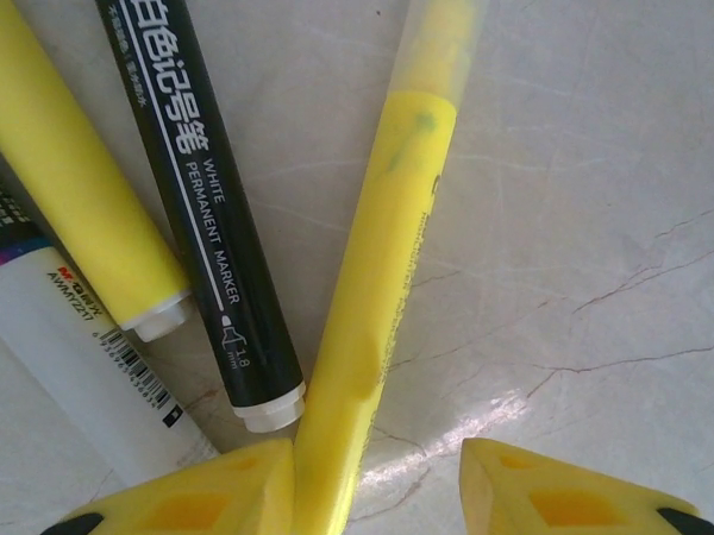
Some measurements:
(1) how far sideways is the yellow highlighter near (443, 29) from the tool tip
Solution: 0.014 m to the right.
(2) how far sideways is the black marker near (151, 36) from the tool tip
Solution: 0.038 m to the left.
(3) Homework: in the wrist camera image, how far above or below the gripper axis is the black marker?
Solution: 0.076 m up.
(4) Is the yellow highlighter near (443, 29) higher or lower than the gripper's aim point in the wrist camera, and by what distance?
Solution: 0.078 m up.
